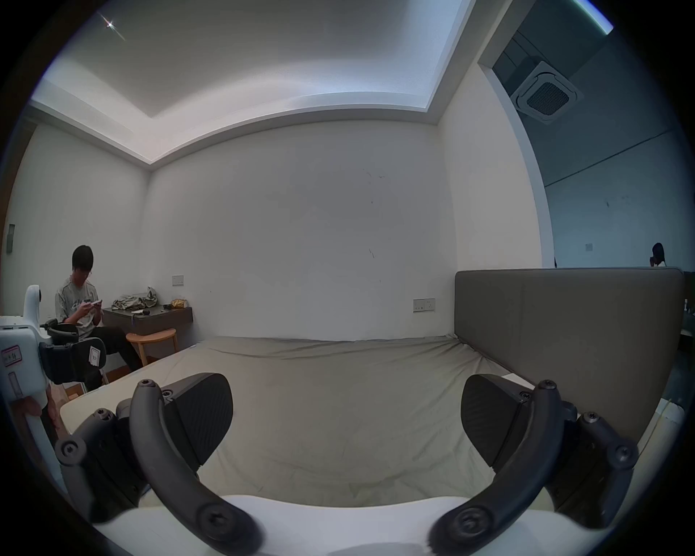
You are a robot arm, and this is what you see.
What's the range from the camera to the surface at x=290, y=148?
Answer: 1.48 m.
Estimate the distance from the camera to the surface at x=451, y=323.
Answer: 1.45 m.
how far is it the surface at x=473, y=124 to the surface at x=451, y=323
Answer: 1.46 m.
